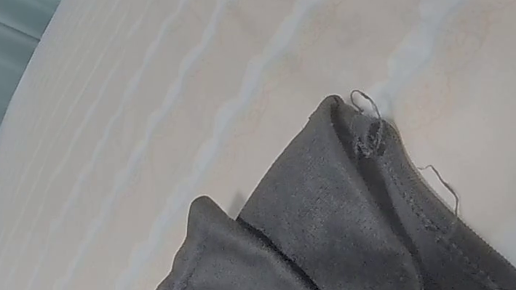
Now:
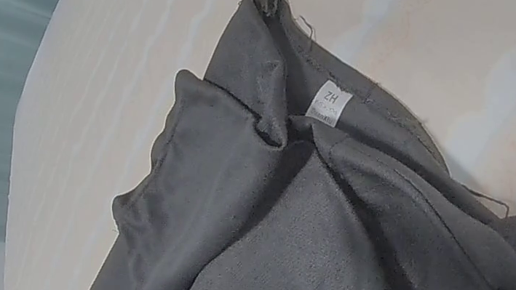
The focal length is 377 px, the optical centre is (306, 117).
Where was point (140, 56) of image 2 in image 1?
[140, 135]
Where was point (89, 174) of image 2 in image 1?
[70, 267]
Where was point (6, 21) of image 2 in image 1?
out of view
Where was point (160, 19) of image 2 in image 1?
[169, 91]
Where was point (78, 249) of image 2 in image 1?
out of view
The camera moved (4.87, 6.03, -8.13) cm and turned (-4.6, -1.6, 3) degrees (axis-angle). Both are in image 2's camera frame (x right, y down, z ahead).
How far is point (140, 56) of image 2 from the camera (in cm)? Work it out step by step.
In image 1: (140, 135)
Lens distortion: too large to triangulate
Estimated depth ≈ 36.5 cm
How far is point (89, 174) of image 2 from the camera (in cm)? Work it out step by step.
In image 1: (70, 267)
Lens distortion: too large to triangulate
Estimated depth ≈ 40.1 cm
